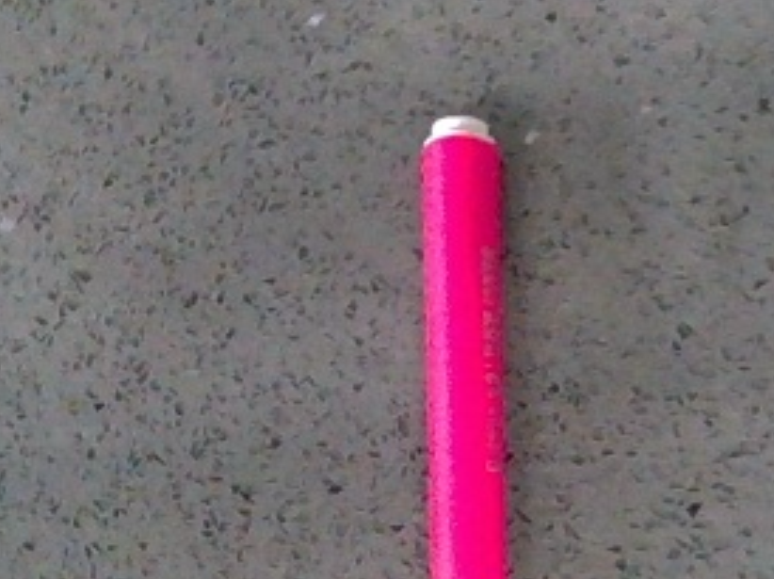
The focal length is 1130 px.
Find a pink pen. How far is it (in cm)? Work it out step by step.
Pixel: (464, 182)
Opposite edges: (429, 445), (505, 444)
Size in pixels = sqrt((505 - 429)^2 + (445 - 444)^2) = 76 px
Real size: about 1.5 cm
Distance = focal length * real size / size in pixels = 1130 * 1.5 / 76 = 22.3 cm
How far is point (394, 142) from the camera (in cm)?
24.6
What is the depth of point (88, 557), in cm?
24.9
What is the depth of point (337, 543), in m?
0.239
